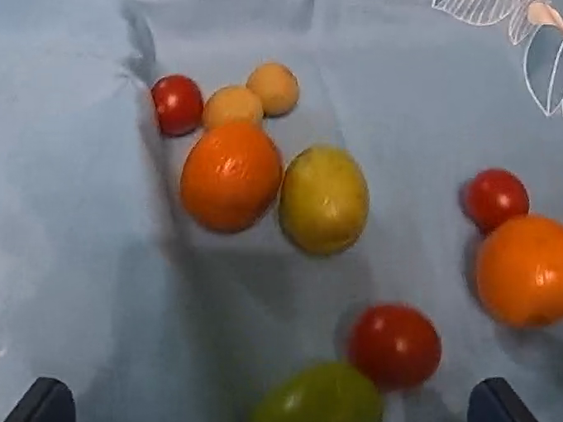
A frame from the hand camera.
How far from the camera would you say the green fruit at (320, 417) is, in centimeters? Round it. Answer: 14 cm
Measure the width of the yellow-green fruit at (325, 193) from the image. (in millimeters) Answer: 34 mm
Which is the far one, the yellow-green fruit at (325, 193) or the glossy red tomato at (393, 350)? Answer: the yellow-green fruit
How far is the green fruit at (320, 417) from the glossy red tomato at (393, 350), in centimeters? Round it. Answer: 4 cm
